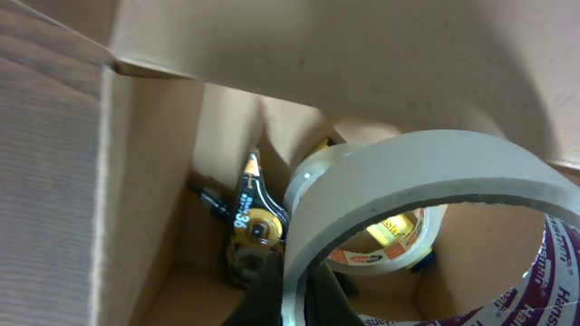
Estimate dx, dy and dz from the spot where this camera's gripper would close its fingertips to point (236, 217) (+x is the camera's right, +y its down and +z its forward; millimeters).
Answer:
(-31, -2, 75)

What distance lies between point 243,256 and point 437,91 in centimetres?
14.6

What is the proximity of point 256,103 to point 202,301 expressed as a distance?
0.404ft

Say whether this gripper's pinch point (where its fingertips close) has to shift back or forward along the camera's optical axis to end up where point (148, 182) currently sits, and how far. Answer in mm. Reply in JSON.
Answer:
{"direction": "forward", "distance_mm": 25}

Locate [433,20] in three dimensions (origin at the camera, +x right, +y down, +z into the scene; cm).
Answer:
(4.3, -4.3, 8.8)

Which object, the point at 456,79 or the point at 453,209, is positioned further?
the point at 453,209

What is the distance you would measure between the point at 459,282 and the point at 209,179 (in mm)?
171

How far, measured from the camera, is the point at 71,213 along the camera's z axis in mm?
193

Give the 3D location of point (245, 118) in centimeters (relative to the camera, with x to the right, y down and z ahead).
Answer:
(-2.9, -2.8, 18.3)

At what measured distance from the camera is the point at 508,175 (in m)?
0.062

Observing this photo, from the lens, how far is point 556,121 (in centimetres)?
9.6

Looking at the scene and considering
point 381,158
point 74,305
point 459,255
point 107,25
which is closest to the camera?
point 381,158

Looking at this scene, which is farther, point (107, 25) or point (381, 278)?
point (381, 278)

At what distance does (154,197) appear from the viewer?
133mm

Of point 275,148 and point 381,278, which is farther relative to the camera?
point 381,278

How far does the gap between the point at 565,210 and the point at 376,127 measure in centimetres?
13.0

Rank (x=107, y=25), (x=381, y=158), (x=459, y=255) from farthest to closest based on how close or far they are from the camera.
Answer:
(x=459, y=255), (x=107, y=25), (x=381, y=158)

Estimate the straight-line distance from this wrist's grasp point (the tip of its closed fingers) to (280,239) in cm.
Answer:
8.3

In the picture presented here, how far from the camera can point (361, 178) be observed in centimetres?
7.2

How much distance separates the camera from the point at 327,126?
0.616 feet

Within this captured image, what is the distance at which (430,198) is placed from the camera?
0.206ft

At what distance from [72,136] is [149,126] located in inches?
4.27

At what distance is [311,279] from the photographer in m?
0.074

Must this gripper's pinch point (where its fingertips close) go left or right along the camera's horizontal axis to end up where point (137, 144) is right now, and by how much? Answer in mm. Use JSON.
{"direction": "left", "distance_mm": 54}

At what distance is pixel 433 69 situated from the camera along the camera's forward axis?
9.0cm

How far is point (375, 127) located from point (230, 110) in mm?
92

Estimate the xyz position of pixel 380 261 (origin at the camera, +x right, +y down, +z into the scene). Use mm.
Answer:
(57, 64, 192)
